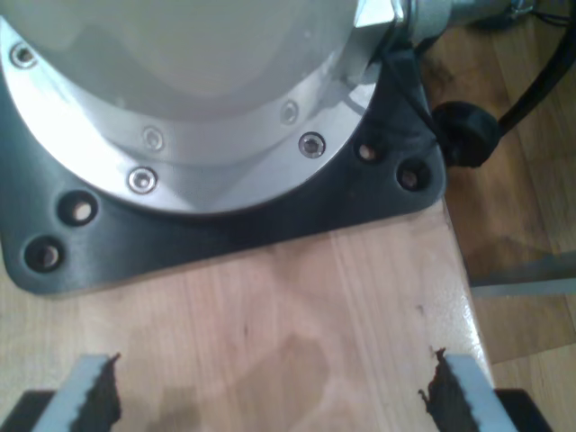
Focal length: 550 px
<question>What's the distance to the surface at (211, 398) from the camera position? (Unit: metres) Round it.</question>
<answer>Approx. 0.18 metres</answer>
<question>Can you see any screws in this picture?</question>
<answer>Yes, there are several screws in view.</answer>
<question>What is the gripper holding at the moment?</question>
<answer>Nothing, it looks empty.</answer>
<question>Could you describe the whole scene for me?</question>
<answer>A rounded silver metal base is fastened to a black plate with holes in it, which sits on a light wooden surface. A black cable runs off at the right, above what looks like a wooden floor. The tips of two gripper fingers show at the bottom corners.</answer>
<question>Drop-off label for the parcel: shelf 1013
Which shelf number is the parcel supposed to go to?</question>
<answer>The parcel should go to shelf 1013.</answer>
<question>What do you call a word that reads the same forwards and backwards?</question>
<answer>It is called a palindrome.</answer>
